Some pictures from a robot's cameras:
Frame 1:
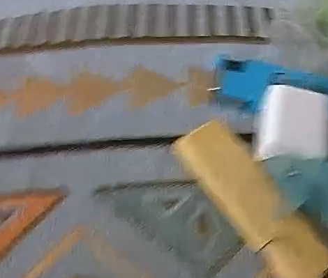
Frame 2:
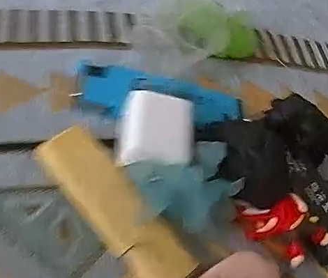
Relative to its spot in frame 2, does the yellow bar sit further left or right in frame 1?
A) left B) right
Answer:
B) right
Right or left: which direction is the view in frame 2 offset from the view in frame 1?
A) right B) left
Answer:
A) right
